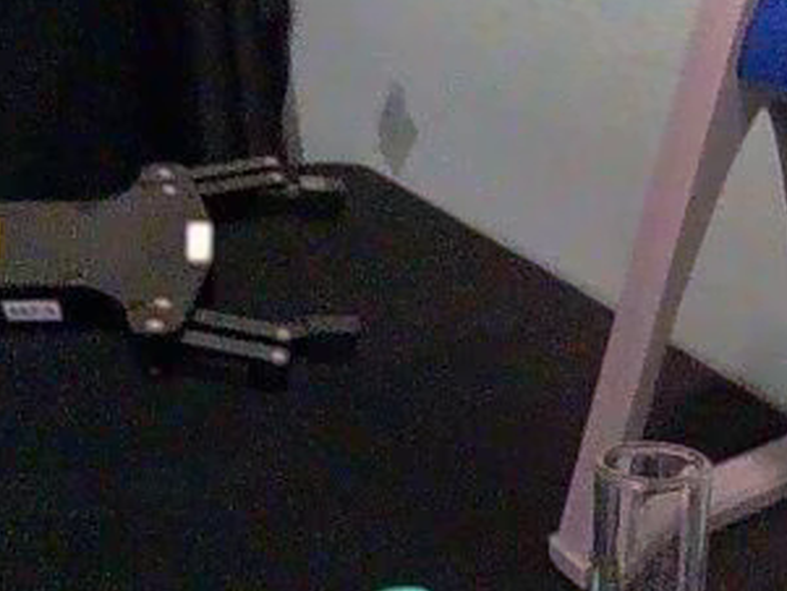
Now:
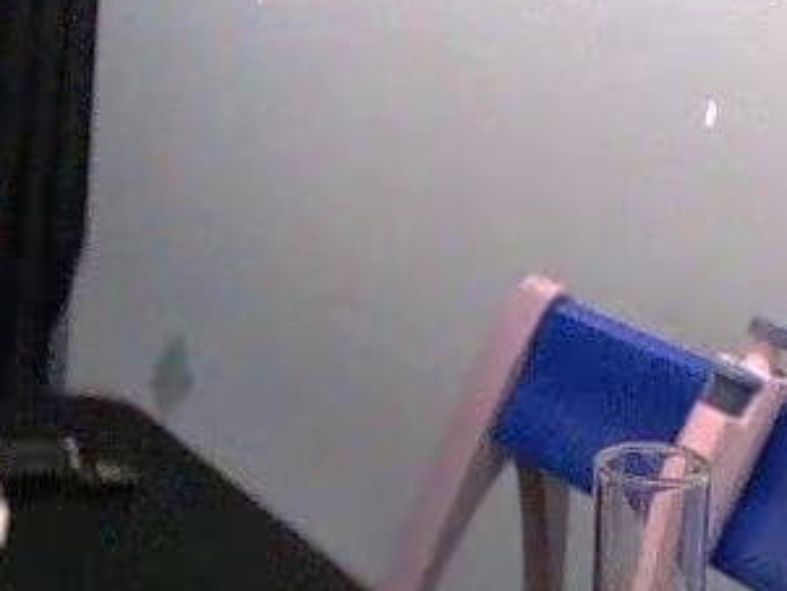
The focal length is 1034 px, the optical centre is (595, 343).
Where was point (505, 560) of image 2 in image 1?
[767, 259]
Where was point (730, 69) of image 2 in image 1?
out of view
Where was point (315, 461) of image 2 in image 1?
[547, 186]
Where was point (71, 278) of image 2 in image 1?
[287, 46]
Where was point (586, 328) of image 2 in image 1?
out of view
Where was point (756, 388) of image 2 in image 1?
out of view
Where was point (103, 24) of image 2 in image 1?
out of view
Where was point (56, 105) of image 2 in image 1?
out of view
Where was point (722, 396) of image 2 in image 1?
out of view
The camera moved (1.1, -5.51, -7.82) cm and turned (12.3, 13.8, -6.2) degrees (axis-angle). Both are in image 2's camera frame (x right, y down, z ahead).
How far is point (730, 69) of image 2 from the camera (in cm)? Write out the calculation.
Match in image 1: out of view, so can't triangulate
Depth by eye: about 50.3 cm
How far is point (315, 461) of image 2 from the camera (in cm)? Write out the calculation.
Match in image 1: (547, 186)
Lens distortion: small
With the camera's turn undone = (547, 186) rotated by (-12.3, -13.8, 6.2) degrees = (297, 390)
Parallax in y = 390 - 461 = -71 px
Pixels from centre = 390 - 343 = 47 px
Depth = (focal length * move down - pixels from centre * move ahead) / parallax = (1034 * (-5.51) - 47 * (-7.82)) / (-71) = (-5697.34 - (-367.54)) / (-71) = -5329.8 / (-71) = 75.1 cm
